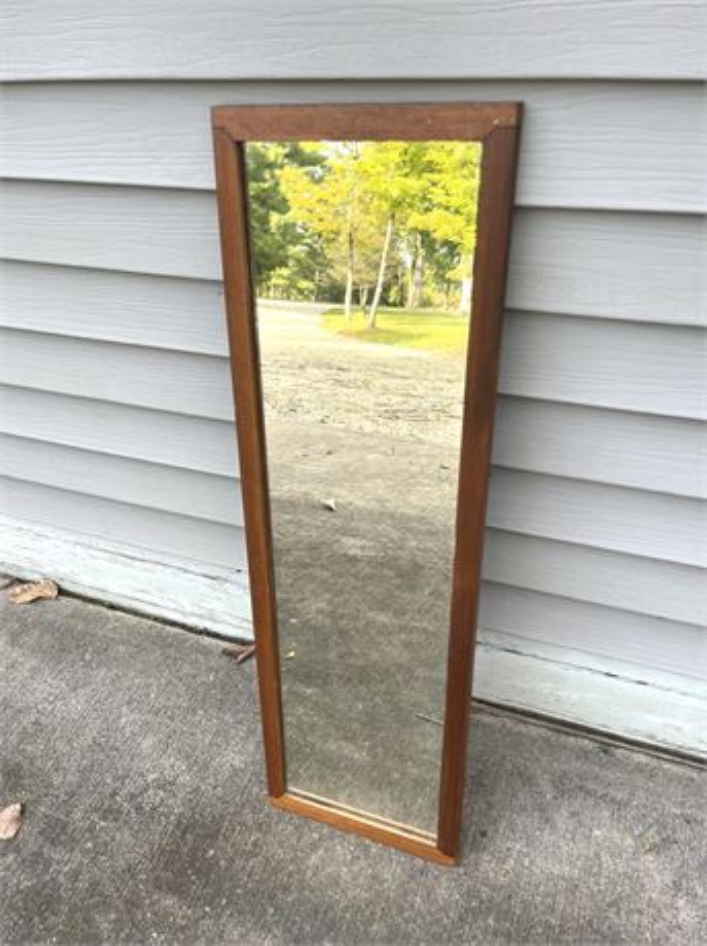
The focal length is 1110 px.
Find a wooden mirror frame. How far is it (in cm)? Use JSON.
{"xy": [471, 443], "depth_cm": 145.2}
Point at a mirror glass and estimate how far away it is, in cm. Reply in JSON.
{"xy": [364, 451], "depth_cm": 156.6}
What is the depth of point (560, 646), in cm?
192.4
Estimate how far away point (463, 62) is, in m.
1.47
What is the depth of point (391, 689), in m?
1.76
